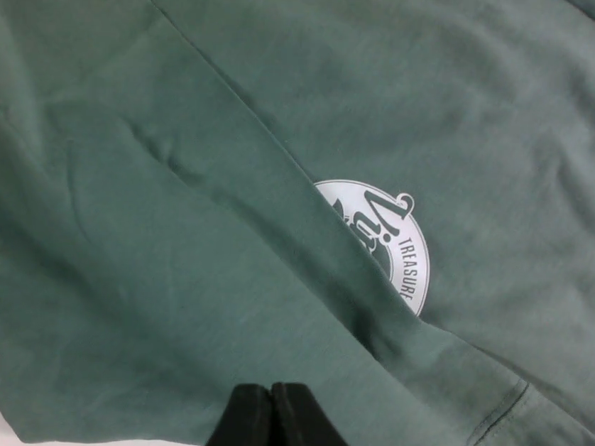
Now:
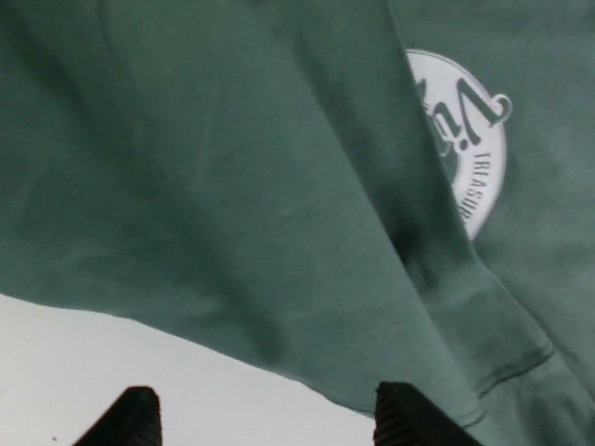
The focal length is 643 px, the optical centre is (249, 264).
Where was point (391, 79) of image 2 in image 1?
[311, 205]
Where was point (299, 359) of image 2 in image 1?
hidden
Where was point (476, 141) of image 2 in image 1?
[395, 233]
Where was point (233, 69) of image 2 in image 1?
[180, 229]
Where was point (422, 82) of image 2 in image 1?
[336, 201]
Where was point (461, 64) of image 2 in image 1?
[361, 181]
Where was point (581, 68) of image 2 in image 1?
[459, 156]
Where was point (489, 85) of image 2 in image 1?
[390, 189]
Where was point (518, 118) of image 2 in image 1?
[422, 207]
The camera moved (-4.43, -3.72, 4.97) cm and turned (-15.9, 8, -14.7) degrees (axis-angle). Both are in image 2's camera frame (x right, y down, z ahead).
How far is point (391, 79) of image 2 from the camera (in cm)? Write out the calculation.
Same point in image 1: (311, 205)
Lens distortion: small
Corrected for the turn = (311, 205) rotated by (15.9, -8, 14.7) degrees = (260, 25)
Shift in x = 260 − 391 = -131 px
Pixels from centre = 260 − 249 = 11 px
Depth = (focal length × move right − pixels from centre × move ahead) / shift = (643 × (-4.43) − 11 × 4.97) / (-131) = (-2848.49 − 54.67) / (-131) = -2903.16 / (-131) = 22.2 cm
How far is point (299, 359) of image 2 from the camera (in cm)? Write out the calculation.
Same point in image 1: hidden, so can't triangulate
Estimated depth ≈ 21.3 cm
